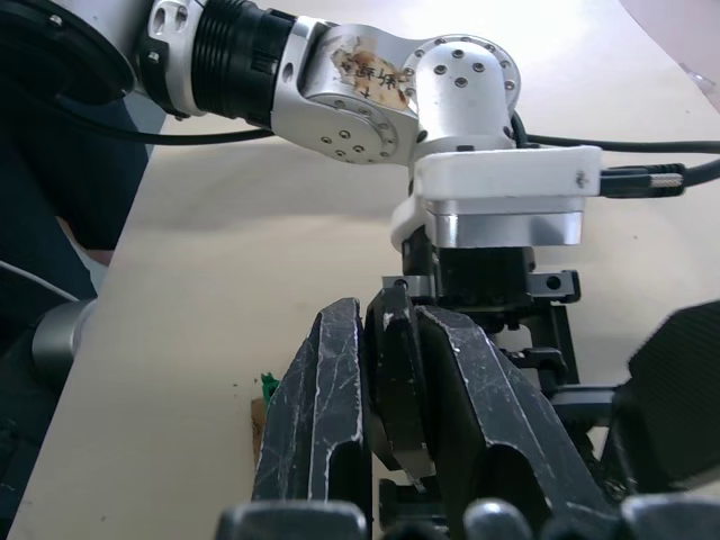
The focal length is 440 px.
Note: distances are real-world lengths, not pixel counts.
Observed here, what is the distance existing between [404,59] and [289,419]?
18.2 centimetres

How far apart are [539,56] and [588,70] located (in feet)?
0.13

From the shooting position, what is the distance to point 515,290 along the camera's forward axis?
159 millimetres

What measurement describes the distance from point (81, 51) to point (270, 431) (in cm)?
19.8

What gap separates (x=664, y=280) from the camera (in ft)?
0.71

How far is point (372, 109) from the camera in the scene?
19.7 cm

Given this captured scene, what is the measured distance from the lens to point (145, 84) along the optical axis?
20.8cm

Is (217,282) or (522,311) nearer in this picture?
(522,311)

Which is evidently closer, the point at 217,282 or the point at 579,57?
the point at 217,282

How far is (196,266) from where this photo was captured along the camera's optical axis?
0.25 m

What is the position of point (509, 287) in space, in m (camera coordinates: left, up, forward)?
(-0.053, -0.007, 0.158)

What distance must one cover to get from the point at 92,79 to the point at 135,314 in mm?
114

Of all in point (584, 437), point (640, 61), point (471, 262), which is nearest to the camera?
point (584, 437)

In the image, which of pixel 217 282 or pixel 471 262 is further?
pixel 217 282

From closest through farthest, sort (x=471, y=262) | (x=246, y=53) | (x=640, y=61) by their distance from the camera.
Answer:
1. (x=471, y=262)
2. (x=246, y=53)
3. (x=640, y=61)

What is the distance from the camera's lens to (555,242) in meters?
0.12

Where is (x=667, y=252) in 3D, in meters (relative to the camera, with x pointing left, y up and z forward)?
(-0.160, 0.009, 0.227)

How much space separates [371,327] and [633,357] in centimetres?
6.8

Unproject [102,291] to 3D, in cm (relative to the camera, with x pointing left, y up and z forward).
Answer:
(14.1, -1.3, 24.0)

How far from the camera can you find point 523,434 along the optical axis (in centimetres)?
5.9

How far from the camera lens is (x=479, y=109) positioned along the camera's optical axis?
182mm

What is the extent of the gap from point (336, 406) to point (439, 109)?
0.506 feet

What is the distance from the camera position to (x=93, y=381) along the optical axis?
208mm
